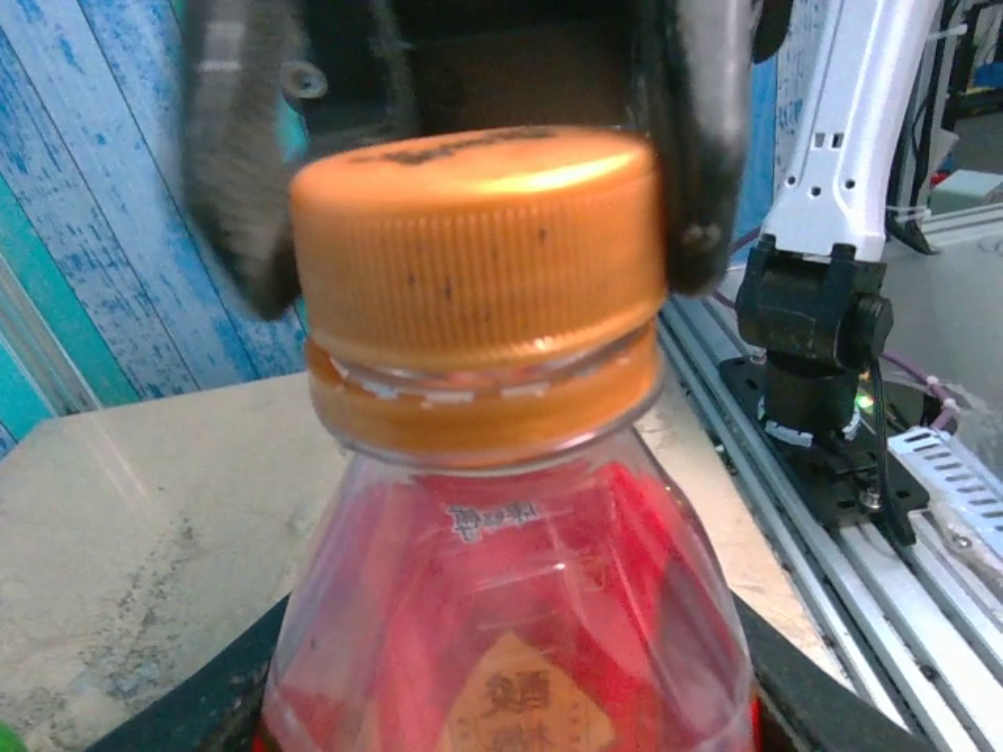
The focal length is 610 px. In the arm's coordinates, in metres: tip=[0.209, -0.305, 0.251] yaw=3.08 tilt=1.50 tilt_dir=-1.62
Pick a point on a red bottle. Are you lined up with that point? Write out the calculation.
Red bottle: pixel (517, 613)
Spot straight below the gripper: below the image
Error right in the image ≈ 0.008 m
Error up in the image ≈ -0.029 m, after correcting for the viewing angle (in raw pixels, the point is above the landing spot)
Image right, in the arm's axes = (cos(yaw), sin(yaw)) = (cos(3.08), sin(3.08)) = (-0.998, 0.062)
Image up, in the arm's axes = (-sin(yaw), cos(yaw)) = (-0.062, -0.998)
Move = error right * image right + error up * image up = 0.008 * (-0.998, 0.062) + (-0.029) * (-0.062, -0.998) = (-0.006, 0.029) m
Goal = tip + move = (0.209, -0.305) + (-0.006, 0.029) = (0.203, -0.276) m
Length of the move = sqrt((-0.006)^2 + 0.029^2) = 0.030 m
Lined up (within 0.02 m)? 0.030 >= 0.02, so no
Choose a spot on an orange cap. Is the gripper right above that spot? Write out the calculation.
Orange cap: pixel (478, 235)
Spot straight below the gripper: below the image
Error right in the image ≈ 0.011 m
Error up in the image ≈ -0.019 m, after correcting for the viewing angle (in raw pixels, the point is above the landing spot)
Image right, in the arm's axes = (cos(yaw), sin(yaw)) = (cos(3.08), sin(3.08)) = (-0.998, 0.062)
Image up, in the arm's axes = (-sin(yaw), cos(yaw)) = (-0.062, -0.998)
Move = error right * image right + error up * image up = 0.011 * (-0.998, 0.062) + (-0.019) * (-0.062, -0.998) = (-0.010, 0.020) m
Goal = tip + move = (0.209, -0.305) + (-0.010, 0.020) = (0.199, -0.285) m
Length of the move = sqrt((-0.010)^2 + 0.020^2) = 0.022 m
Lined up (within 0.02 m)? 0.022 >= 0.02, so no
